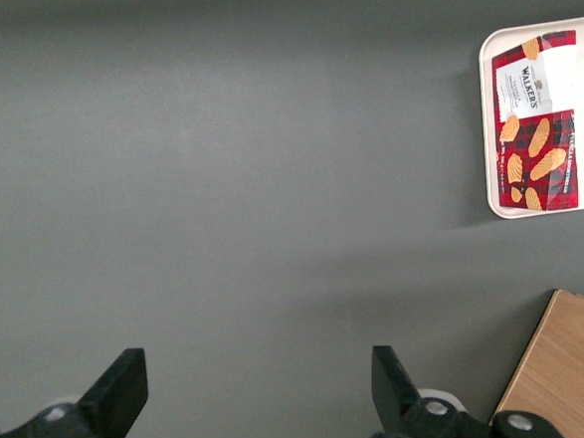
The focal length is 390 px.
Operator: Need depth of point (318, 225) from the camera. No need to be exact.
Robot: 571 mm
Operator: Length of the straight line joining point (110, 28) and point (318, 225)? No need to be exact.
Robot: 400 mm
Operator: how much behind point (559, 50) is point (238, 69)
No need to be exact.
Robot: 92 mm
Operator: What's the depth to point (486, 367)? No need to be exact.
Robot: 605 mm
